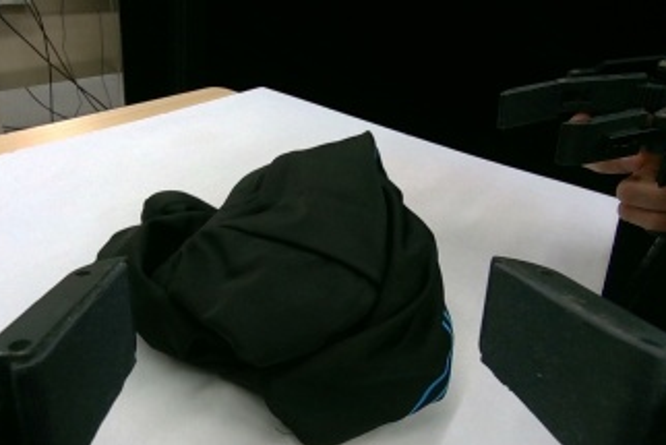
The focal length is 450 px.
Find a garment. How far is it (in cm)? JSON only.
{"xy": [300, 280], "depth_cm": 20.6}
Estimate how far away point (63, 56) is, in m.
1.609
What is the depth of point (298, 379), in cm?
20.6
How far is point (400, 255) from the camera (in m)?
0.211
